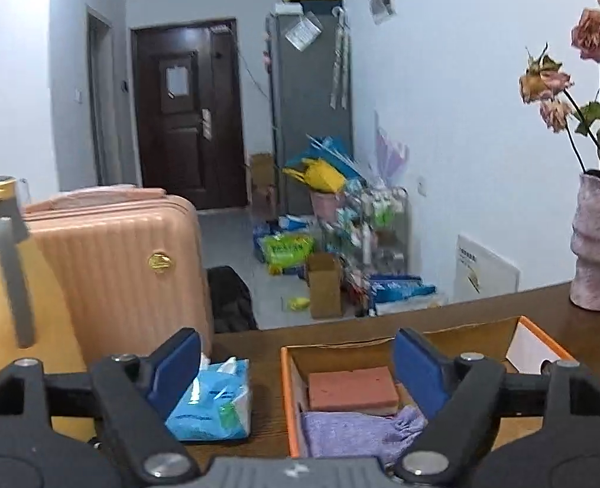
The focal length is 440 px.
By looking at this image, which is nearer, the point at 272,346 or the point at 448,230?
the point at 272,346

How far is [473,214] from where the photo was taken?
153.0cm

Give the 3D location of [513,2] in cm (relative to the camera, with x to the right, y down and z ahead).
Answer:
(63.1, -70.4, 104.8)

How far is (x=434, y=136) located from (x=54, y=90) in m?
2.24

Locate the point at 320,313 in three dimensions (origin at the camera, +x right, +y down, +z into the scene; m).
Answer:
(0.107, 0.359, 2.279)

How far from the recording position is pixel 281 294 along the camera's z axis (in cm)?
265.9

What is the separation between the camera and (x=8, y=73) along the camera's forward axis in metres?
2.14

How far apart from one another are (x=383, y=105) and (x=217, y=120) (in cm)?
258.5

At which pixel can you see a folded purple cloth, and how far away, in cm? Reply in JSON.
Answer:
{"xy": [347, 433], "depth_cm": 40.6}

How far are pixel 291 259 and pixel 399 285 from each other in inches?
38.37

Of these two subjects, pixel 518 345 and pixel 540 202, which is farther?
pixel 540 202

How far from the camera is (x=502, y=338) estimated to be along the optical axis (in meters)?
0.55

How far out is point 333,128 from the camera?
3.03m

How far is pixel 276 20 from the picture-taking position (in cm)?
276.2

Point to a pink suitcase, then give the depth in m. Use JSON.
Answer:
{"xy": [123, 264], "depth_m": 0.504}

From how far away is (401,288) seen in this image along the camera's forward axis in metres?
1.96

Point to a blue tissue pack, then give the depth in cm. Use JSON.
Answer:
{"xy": [215, 401], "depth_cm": 45.1}

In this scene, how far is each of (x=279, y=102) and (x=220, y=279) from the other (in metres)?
2.01

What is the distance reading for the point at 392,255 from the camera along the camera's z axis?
2257 millimetres

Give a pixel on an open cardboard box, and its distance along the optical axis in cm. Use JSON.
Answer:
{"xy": [533, 341], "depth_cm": 50.3}

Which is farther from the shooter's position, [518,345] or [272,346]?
[272,346]

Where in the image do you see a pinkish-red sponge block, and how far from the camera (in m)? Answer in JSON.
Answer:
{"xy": [352, 389], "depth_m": 0.488}
